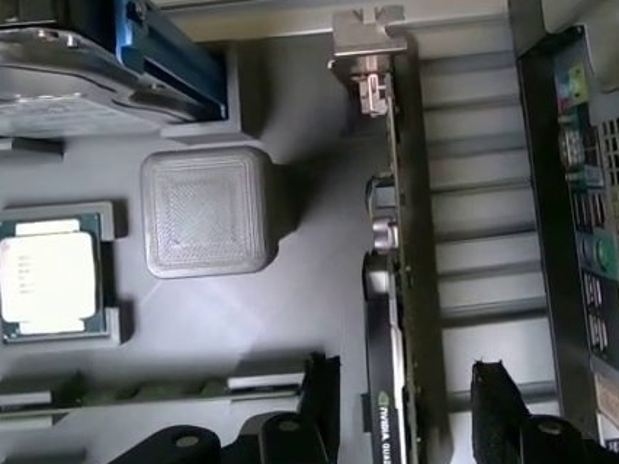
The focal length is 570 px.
Query: Confirm or deny: the square grey block seen at (207, 211) is wider than 0.07 meters.
Result: no
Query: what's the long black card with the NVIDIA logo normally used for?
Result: rendering graphics
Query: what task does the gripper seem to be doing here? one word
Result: grasping
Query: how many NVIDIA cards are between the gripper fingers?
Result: just one
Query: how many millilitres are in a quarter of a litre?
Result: A quarter of a litre is 250 millilitres.
Query: Which object has the greater depth, the gpu seen at (397, 284) or the square grey block seen at (207, 211)?
Result: gpu
